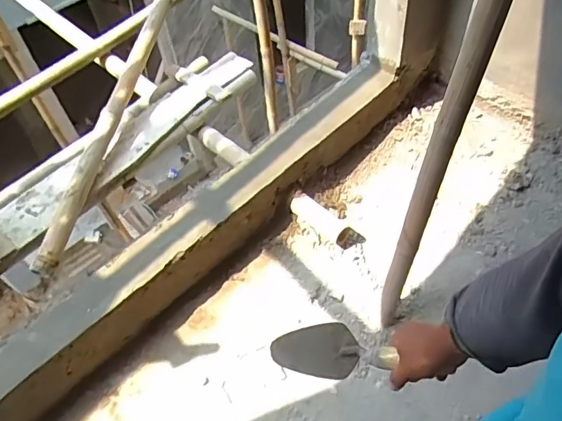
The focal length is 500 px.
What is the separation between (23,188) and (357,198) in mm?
1091

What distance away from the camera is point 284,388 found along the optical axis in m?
1.396

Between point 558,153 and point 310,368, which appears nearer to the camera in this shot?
point 310,368

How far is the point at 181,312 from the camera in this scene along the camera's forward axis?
5.093 feet

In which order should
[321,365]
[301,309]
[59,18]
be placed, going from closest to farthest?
1. [321,365]
2. [301,309]
3. [59,18]

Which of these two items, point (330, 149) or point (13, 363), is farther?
point (330, 149)

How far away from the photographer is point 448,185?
1.848 m

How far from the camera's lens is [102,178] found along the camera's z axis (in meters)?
1.748

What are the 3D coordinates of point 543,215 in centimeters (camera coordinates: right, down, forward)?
(92.7, 1.8, 168.1)

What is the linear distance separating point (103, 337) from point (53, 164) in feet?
2.100

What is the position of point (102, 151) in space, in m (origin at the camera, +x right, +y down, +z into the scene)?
(-0.560, -0.186, 1.641)

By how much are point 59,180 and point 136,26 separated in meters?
0.702

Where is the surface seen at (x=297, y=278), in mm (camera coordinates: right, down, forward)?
(55, 217, 1588)

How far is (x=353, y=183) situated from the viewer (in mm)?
1844

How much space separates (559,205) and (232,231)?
44.95 inches

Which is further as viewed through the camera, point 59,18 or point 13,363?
point 59,18

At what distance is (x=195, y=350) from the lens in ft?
4.824

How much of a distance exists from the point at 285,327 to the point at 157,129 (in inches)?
33.23

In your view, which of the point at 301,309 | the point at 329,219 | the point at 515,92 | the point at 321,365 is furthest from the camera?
the point at 515,92

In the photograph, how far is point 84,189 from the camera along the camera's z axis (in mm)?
1556

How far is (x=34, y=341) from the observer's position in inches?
49.87

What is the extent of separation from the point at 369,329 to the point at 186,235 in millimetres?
610

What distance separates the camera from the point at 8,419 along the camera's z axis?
125.3 cm
